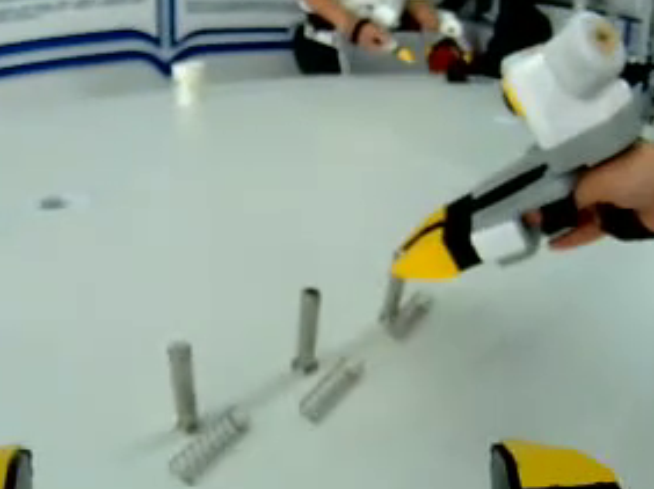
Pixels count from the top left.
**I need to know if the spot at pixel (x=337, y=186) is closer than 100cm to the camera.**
Yes.

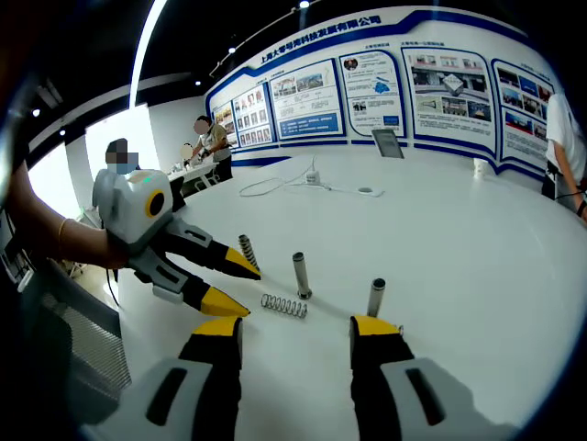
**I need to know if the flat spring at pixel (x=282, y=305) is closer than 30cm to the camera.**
Yes.

